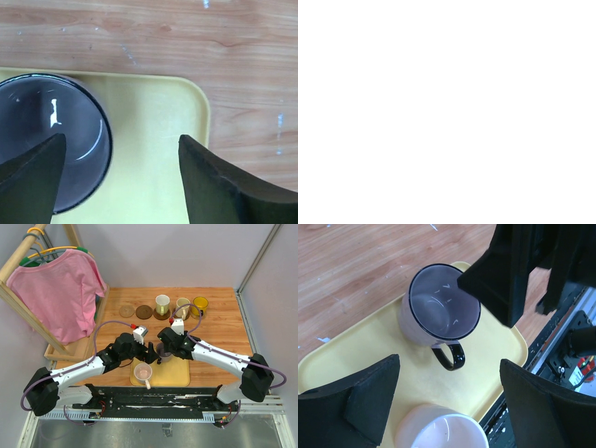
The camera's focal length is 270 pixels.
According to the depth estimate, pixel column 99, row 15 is 24 cm from the camera.
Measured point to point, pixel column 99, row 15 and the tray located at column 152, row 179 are 16 cm apart.
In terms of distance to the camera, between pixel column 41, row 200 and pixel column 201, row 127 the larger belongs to pixel column 201, row 127.
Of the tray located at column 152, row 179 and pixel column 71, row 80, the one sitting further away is the tray located at column 152, row 179.
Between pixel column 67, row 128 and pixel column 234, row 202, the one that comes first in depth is pixel column 234, row 202.
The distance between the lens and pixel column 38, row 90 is 22 cm.
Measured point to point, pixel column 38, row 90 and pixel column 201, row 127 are 15 cm apart.
